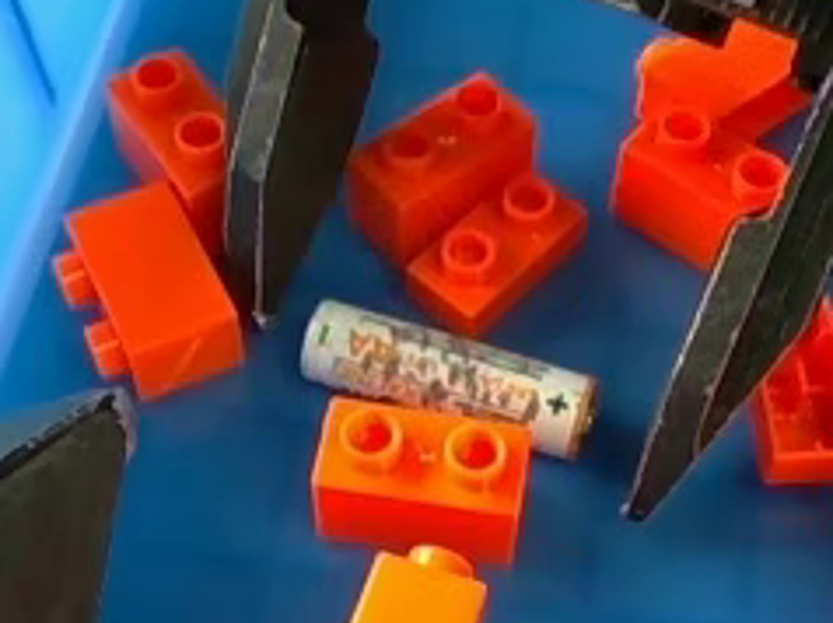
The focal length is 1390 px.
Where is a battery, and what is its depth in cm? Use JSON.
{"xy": [362, 351], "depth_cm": 20.8}
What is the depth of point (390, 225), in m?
0.221
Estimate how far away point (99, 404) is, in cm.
9.4
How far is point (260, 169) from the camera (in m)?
0.205
